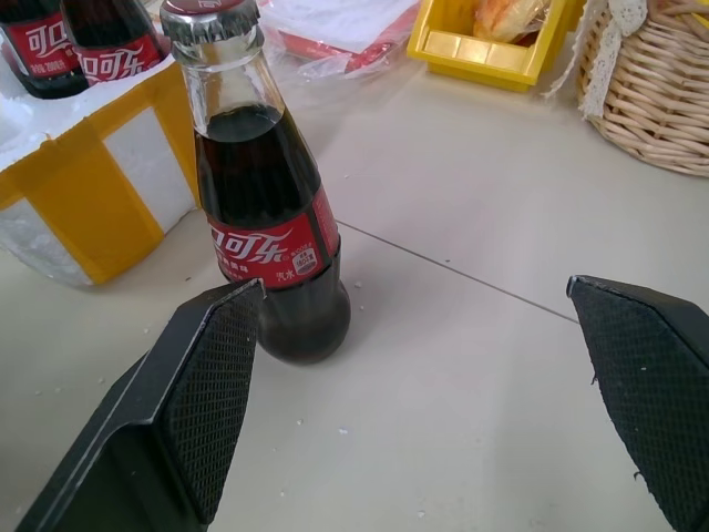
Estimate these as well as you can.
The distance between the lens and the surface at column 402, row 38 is 47 cm.
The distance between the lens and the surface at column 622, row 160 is 34 cm.
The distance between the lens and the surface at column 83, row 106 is 24 cm.
